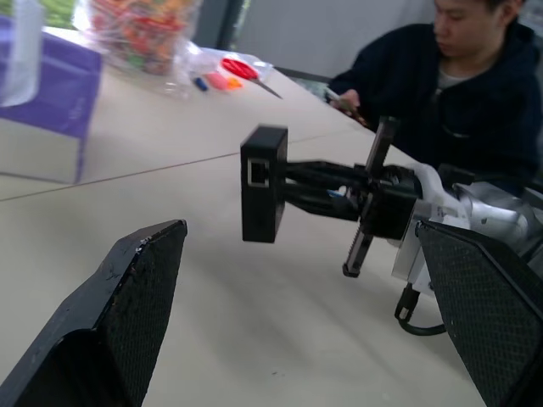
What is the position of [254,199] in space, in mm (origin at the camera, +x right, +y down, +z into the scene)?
(-10, -4, 194)

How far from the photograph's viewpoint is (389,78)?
2.974 feet

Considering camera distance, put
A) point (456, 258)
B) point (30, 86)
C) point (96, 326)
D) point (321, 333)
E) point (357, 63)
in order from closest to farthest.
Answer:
point (96, 326)
point (456, 258)
point (30, 86)
point (321, 333)
point (357, 63)

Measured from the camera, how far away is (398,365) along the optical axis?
26.3 cm

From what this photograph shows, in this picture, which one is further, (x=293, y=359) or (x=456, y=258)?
(x=293, y=359)

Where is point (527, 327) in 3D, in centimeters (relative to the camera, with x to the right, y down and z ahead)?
(4.6, 2.2, 6.0)

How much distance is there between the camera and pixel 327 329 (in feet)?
0.873

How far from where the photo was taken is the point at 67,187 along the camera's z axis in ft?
0.902

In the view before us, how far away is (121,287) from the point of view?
63 millimetres

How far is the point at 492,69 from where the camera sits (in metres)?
0.808

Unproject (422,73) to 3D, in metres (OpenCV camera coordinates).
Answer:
(0.391, -0.349, 0.865)

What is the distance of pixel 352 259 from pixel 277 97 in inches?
20.70

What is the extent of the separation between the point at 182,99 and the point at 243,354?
39.7cm

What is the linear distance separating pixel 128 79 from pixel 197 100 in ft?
0.331

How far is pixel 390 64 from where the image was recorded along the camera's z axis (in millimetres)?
896

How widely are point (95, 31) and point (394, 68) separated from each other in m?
0.744

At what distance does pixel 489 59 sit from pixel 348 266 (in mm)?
832

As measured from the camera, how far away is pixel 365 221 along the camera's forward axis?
220 mm

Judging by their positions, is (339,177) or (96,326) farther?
(339,177)

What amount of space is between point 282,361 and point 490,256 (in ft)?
0.622

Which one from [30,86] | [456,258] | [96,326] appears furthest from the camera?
[30,86]

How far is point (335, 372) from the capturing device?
0.239 metres

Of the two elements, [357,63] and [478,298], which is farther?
[357,63]
